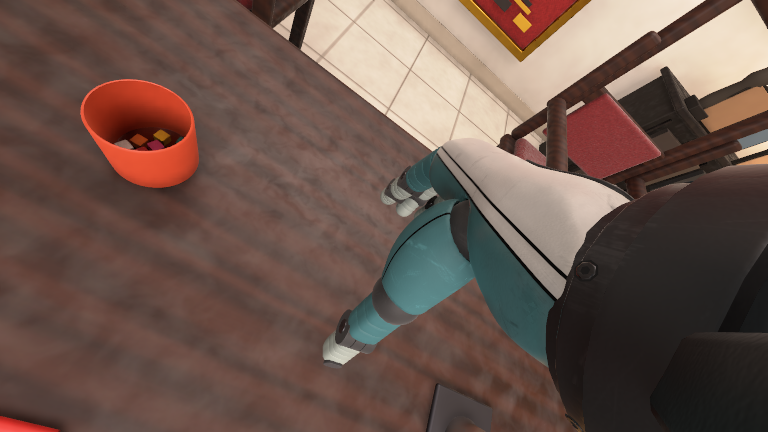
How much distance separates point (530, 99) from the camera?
2477 millimetres

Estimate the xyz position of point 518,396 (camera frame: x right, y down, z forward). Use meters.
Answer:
(0.261, 0.350, 0.528)

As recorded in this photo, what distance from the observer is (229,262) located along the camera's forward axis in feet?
1.192

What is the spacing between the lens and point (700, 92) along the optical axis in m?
2.031

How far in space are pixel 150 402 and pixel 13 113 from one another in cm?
35.8

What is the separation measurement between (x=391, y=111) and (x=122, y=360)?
1742 millimetres

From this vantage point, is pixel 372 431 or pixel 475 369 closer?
pixel 372 431

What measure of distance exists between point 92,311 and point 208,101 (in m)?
0.311

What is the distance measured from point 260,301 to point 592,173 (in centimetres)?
166.7

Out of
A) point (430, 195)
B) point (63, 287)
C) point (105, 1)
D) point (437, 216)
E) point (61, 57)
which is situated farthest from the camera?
point (105, 1)

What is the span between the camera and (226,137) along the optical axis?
0.416 metres

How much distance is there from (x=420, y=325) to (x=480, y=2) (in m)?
2.290

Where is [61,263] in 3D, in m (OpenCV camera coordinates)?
(-0.341, 0.050, 0.288)

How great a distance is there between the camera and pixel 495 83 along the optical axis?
245.8 centimetres

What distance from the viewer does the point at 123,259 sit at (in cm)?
31.3

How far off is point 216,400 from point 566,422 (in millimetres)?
664

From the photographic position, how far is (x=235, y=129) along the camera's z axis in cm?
42.7

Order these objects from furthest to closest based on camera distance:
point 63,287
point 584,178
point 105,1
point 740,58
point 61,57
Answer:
point 740,58 > point 105,1 > point 61,57 > point 63,287 > point 584,178

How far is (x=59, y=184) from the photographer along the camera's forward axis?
307 millimetres

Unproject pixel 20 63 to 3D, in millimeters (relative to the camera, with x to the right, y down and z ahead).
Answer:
(-435, -182, 325)

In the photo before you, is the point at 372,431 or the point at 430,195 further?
the point at 372,431

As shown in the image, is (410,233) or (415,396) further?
(415,396)

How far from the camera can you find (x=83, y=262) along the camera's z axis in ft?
0.971
